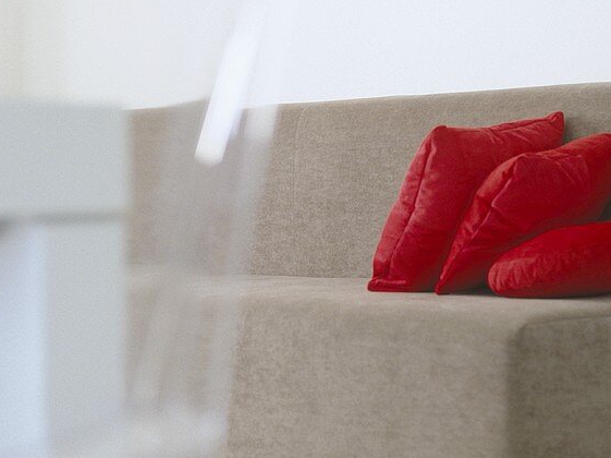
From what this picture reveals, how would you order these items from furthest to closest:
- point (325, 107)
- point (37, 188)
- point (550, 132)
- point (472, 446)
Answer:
point (325, 107) > point (550, 132) > point (472, 446) > point (37, 188)

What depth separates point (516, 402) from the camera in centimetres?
226

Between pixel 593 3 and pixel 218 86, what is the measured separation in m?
2.69

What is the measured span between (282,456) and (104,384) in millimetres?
1865

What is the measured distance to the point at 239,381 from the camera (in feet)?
8.96

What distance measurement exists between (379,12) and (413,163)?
46.7 inches

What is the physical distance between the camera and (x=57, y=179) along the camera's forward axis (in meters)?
0.80

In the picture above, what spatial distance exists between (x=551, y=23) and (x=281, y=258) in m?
0.95

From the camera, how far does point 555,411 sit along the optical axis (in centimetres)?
232

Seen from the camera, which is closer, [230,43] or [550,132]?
[230,43]

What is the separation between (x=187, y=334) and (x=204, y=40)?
19 cm

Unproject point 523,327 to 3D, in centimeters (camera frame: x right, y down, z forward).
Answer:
(37, 17, 227)

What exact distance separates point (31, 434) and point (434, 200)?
2042 millimetres

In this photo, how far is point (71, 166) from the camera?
31.6 inches

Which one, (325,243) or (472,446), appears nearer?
(472,446)

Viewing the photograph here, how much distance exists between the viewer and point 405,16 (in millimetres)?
3876

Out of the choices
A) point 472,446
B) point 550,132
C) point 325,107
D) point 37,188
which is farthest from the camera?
point 325,107

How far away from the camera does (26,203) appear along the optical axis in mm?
787

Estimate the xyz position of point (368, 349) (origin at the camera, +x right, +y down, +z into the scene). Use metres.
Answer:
(0.12, 0.22, 2.49)

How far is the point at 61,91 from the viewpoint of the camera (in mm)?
824

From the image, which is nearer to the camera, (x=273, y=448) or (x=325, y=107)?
(x=273, y=448)

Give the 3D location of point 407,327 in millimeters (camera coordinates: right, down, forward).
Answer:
(186, 179, 2427)

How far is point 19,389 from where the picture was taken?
80cm
